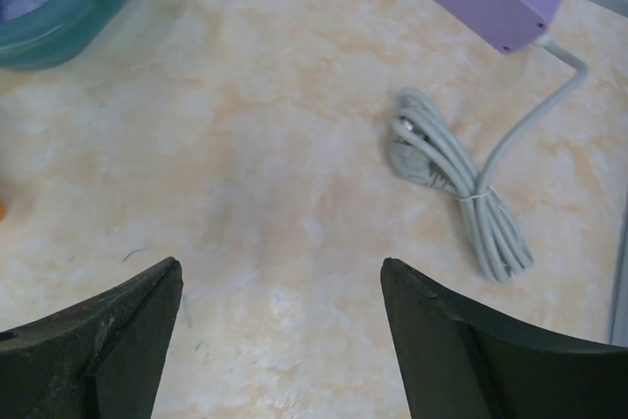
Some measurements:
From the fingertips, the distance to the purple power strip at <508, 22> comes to 0.301 m.
